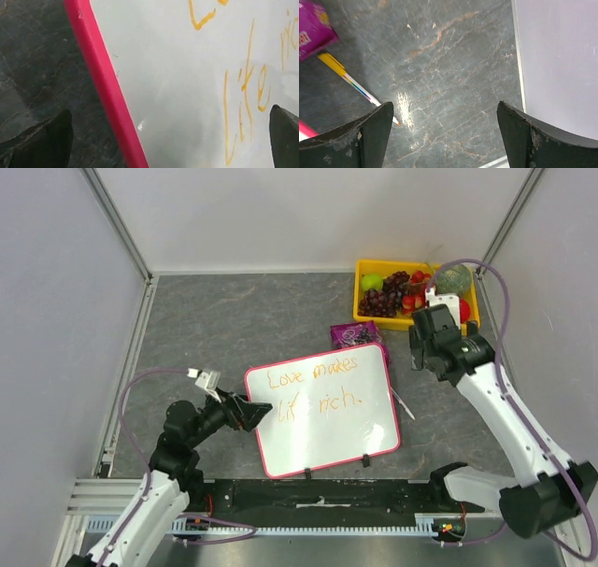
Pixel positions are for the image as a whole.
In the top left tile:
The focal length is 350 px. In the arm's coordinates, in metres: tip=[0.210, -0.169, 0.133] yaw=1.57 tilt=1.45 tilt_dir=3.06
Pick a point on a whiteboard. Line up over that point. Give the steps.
Whiteboard: pixel (178, 127)
Spot straight below the gripper: (169, 119)
Gap right in the picture ≈ 0.005 m
Gap up in the picture ≈ -0.002 m
Picture right, in the arm's axes = (cos(yaw), sin(yaw)) = (cos(1.57), sin(1.57)) = (0.001, 1.000)
Picture up, in the arm's axes = (-sin(yaw), cos(yaw)) = (-1.000, 0.001)
Move = gap right * picture right + gap up * picture up = 0.005 * (0.001, 1.000) + (-0.002) * (-1.000, 0.001) = (0.002, 0.005) m
Goal = tip + move = (0.210, -0.169) + (0.002, 0.005) = (0.212, -0.164) m
Length of the move = sqrt(0.002^2 + 0.005^2) = 0.005 m
Already lined up (within 0.02 m)? 0.005 < 0.02, so yes
